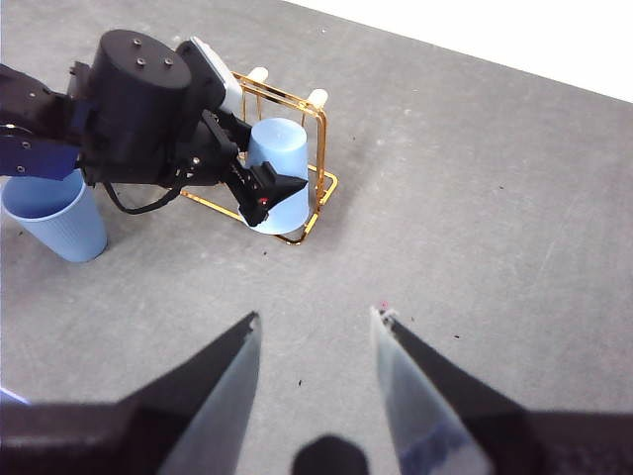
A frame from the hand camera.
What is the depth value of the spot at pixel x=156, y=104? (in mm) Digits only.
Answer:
297
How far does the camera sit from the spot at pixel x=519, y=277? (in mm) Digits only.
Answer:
557
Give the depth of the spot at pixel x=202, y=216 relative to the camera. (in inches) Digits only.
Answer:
22.7
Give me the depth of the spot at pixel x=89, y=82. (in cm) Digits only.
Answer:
29.2
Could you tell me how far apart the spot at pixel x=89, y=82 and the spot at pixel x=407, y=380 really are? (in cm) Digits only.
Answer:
29.0
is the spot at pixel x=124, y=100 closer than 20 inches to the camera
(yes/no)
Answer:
yes
